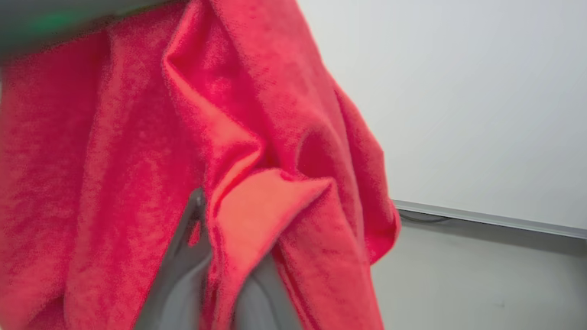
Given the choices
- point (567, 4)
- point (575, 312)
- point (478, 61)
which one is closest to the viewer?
point (567, 4)

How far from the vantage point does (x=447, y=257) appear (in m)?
0.715

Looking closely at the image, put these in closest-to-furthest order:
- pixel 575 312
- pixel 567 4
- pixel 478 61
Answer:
1. pixel 567 4
2. pixel 478 61
3. pixel 575 312

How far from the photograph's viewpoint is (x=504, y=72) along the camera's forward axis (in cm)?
54.6

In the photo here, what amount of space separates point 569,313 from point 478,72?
39.2 cm

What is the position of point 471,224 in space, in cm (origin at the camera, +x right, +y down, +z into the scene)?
(33.6, 11.5, 78.3)

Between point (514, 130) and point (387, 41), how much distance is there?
0.220 metres

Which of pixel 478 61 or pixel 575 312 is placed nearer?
pixel 478 61

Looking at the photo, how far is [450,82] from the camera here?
571 mm

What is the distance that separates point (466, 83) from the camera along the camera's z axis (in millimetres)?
567

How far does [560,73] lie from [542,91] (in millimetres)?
28

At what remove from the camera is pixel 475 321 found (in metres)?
0.610

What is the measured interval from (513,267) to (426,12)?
453 millimetres

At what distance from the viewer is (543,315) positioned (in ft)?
2.031

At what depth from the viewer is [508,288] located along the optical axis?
2.167 ft

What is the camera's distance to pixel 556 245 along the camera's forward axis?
734 mm

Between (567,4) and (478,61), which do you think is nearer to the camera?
(567,4)

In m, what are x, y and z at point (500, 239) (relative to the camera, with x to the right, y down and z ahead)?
(0.371, 0.137, 0.750)

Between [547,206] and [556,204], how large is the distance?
0.47 inches

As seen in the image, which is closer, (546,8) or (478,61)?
(546,8)

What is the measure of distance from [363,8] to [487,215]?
0.398 meters

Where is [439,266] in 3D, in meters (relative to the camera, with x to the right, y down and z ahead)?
(0.248, 0.178, 0.697)

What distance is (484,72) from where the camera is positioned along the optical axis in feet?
1.812
